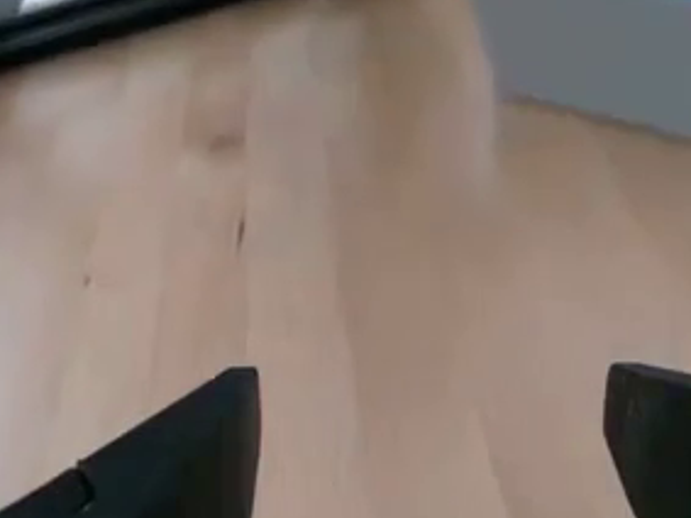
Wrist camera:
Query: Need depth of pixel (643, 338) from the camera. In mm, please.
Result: Depth: 314 mm.
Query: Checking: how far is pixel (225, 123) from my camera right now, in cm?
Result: The camera is 51.7 cm from pixel (225, 123).
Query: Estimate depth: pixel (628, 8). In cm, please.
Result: 36.7 cm, roughly.
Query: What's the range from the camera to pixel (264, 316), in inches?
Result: Maybe 15.0 in.
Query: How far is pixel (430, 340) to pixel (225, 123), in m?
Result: About 0.242 m, straight-line.
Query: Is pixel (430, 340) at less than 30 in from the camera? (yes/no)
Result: yes
